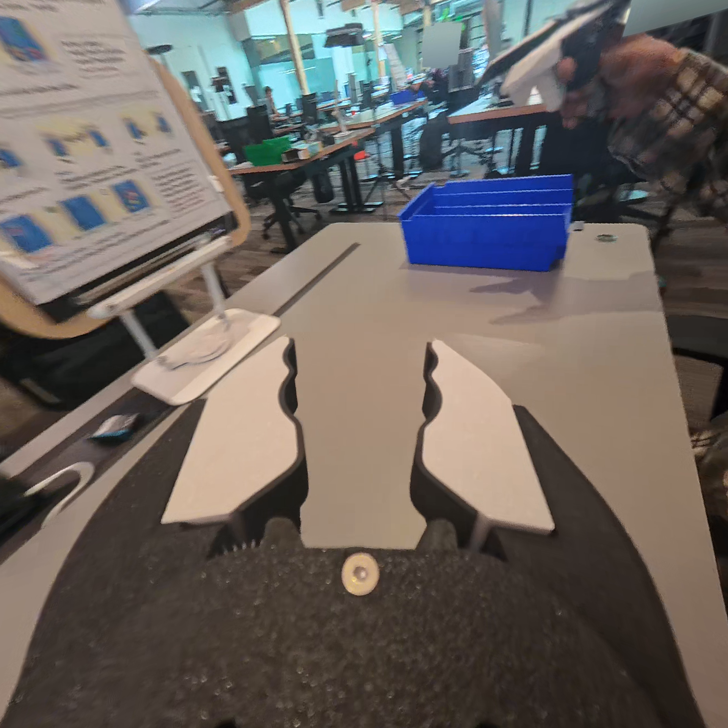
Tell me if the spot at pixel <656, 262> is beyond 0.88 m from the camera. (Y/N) Y.
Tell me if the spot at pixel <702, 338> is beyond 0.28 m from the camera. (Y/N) Y.
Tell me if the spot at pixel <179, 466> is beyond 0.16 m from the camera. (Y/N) N.
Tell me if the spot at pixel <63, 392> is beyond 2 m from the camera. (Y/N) N.
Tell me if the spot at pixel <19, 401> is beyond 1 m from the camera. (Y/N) Y.
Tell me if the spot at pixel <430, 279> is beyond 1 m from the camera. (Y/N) N.
